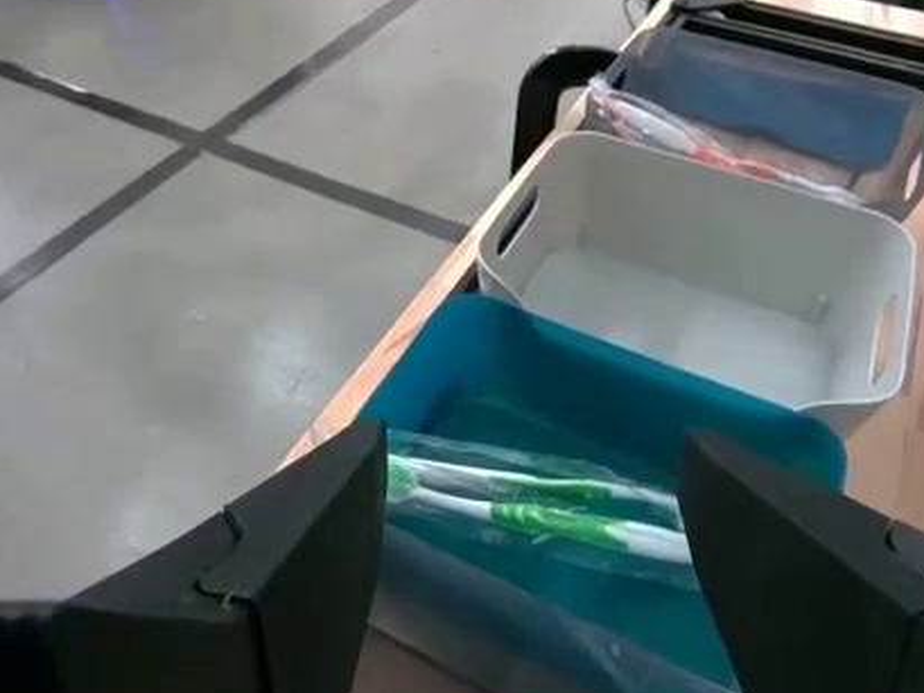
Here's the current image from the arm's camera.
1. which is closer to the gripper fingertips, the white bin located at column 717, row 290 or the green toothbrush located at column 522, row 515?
green toothbrush
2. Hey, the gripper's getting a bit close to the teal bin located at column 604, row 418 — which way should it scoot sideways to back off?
left
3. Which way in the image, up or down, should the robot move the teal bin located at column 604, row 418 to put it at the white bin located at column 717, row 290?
up
